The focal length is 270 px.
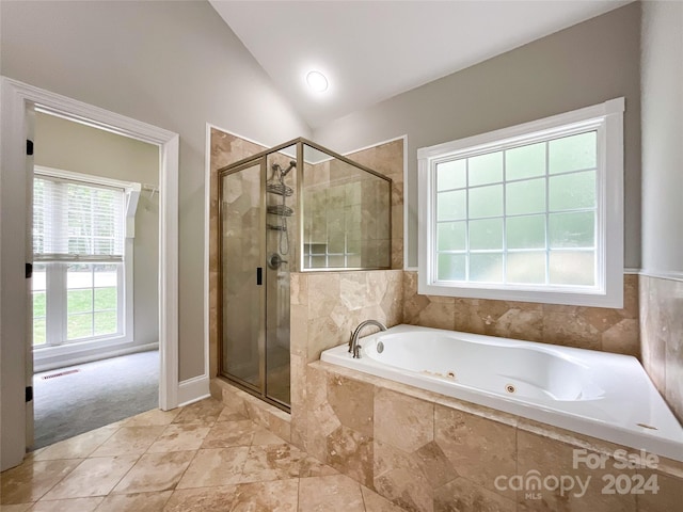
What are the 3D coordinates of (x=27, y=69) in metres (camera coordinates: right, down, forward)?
(-1.71, -1.01, 1.46)

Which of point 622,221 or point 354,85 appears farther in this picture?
point 354,85

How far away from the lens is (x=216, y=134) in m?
2.30

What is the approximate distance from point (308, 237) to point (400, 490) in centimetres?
140

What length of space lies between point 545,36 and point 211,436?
3.44 m

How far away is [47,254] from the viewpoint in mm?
2818

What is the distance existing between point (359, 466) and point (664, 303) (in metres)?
1.54

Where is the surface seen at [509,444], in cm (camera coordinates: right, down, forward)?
(59, 66, 95)

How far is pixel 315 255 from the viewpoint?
182cm

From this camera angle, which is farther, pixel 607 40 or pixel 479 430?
pixel 607 40

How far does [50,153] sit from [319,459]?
149 inches

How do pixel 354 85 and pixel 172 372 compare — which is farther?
pixel 354 85

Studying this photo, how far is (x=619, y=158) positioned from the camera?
162 centimetres

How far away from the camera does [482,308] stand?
6.79ft

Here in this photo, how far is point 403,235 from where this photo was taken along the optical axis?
2.48 metres

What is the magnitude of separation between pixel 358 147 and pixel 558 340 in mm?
2306

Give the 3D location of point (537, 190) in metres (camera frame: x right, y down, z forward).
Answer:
(1.45, -0.48, 1.99)

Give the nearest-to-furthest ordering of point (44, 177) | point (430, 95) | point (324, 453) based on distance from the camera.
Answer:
point (324, 453) → point (430, 95) → point (44, 177)

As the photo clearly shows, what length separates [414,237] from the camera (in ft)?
7.97

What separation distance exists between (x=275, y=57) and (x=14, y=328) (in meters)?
2.72

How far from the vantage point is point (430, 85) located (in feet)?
7.66

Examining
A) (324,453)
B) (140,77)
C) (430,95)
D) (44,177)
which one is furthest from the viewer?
(44,177)

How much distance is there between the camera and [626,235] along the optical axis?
5.30 ft
